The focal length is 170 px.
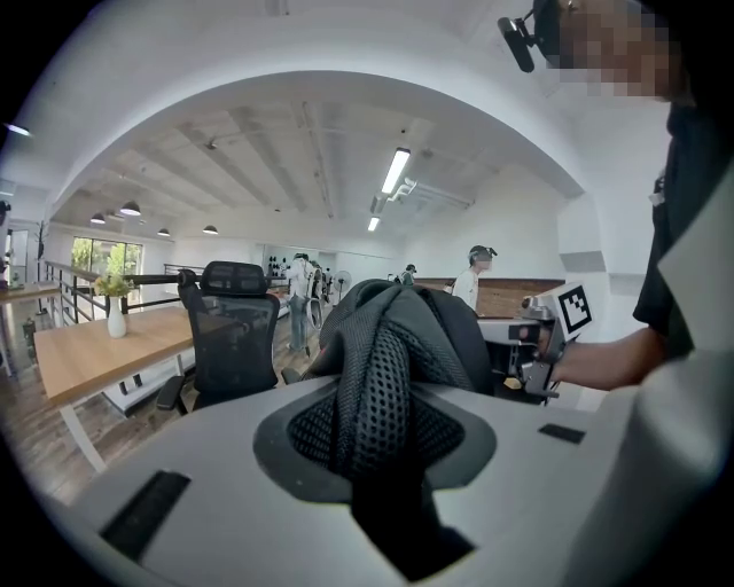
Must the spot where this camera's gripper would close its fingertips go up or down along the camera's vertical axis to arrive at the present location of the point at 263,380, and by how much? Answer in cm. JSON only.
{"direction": "down", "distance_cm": 46.4}

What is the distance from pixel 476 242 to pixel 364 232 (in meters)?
4.537

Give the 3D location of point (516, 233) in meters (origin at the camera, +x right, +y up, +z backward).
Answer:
(1.967, 0.792, -1.824)

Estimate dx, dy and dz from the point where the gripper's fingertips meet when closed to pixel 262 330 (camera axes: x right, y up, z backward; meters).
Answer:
(-0.637, -0.172, -0.810)

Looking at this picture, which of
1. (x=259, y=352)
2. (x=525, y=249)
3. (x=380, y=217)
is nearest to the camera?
(x=259, y=352)

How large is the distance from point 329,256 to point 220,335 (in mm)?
6008

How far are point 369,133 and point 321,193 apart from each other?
2492 millimetres

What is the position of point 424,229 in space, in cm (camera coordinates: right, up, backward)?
(168.6, 188.7, -488.1)

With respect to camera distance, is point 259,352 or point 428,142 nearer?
point 259,352

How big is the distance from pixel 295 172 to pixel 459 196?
3.834 metres

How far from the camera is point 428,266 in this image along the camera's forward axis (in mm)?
4607

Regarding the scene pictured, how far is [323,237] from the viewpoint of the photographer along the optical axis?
634.7cm

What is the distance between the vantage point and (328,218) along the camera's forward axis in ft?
20.464

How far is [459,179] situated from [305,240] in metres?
5.458

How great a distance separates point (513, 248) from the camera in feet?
6.259

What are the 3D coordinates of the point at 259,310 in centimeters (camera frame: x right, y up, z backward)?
(-64.3, -10.3, -92.6)

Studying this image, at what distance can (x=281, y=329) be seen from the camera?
327.0 cm

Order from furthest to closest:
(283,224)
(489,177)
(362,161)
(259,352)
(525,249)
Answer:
(283,224)
(362,161)
(489,177)
(525,249)
(259,352)

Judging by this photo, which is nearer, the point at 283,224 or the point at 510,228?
the point at 510,228

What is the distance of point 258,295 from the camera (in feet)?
3.024

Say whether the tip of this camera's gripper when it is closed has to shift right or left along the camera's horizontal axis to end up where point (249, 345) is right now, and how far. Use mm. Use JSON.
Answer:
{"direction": "left", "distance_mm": 696}

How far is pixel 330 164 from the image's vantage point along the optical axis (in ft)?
10.322

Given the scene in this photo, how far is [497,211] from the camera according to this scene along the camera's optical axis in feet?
7.060

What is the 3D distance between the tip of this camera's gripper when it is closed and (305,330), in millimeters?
2558

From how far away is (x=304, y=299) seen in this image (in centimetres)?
230.7

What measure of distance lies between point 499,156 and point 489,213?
2.966ft

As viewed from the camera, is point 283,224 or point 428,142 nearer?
point 428,142
